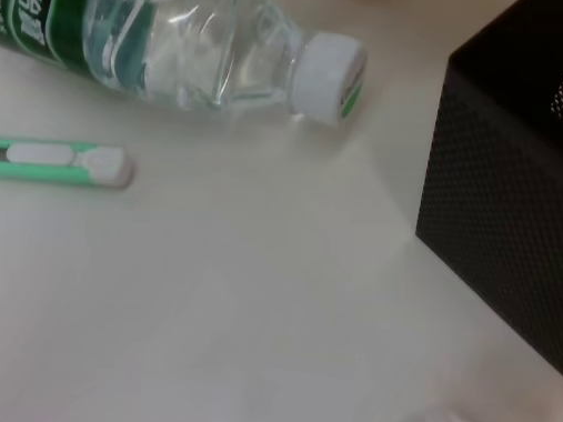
**Estimate the real-world distance between the pen holder at [550, 193] and the bottle at [150, 27]. Give it in mm.**
~155 mm.

**how about the bottle at [150, 27], is it farther than 100 mm from the camera
Yes or no?**
Yes.

**In the actual world, pixel [257, 209] is how far from pixel [301, 234] in mm?**
~21 mm.

